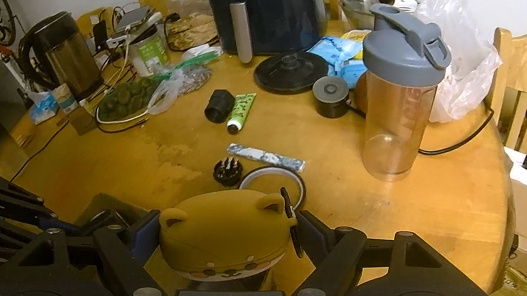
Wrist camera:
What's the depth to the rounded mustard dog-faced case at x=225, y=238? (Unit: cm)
The distance from the camera to the rounded mustard dog-faced case at x=225, y=238 is 10.5cm.
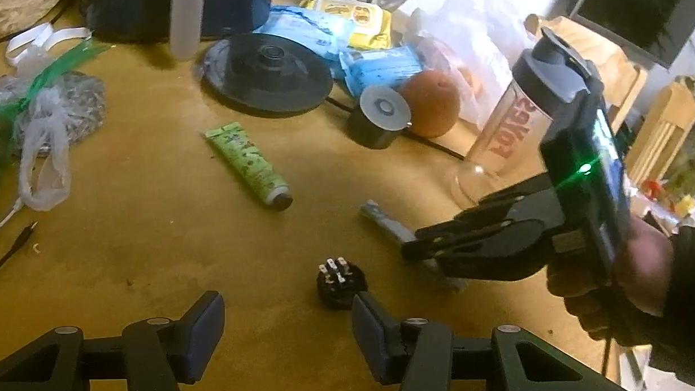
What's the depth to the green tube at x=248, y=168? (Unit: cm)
The distance from the camera to the green tube at x=248, y=168 is 33.6cm.
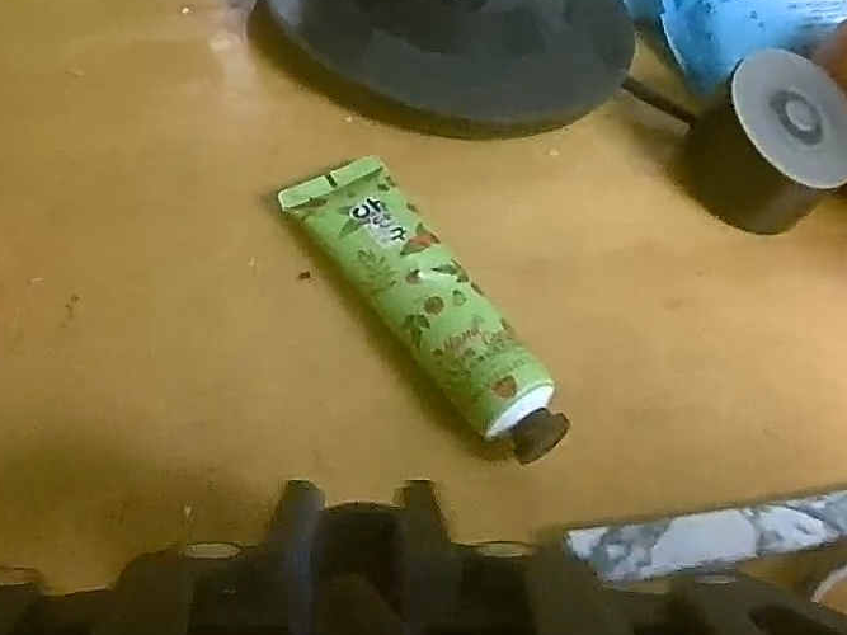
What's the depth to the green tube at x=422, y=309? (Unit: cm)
The distance from the camera to the green tube at x=422, y=309 is 23.5cm.
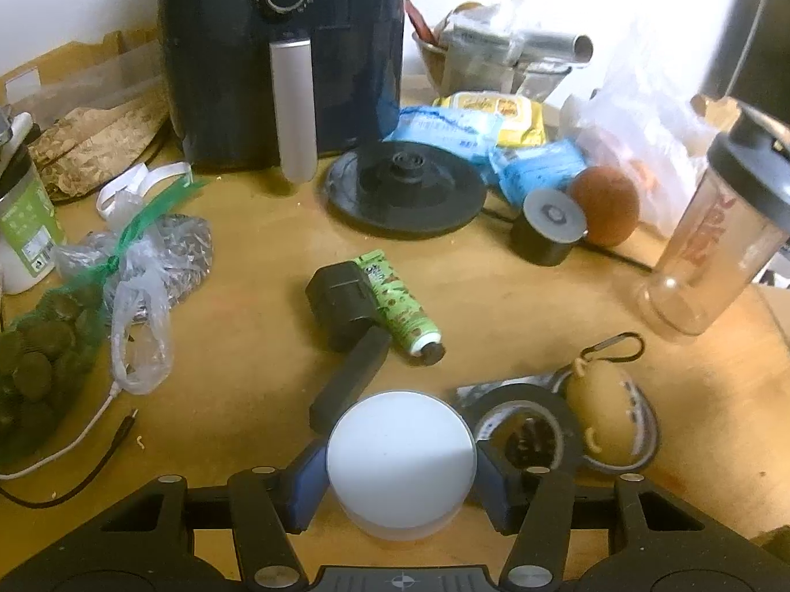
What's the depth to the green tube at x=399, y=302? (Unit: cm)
The distance from the camera to the green tube at x=399, y=302 is 26.5cm.
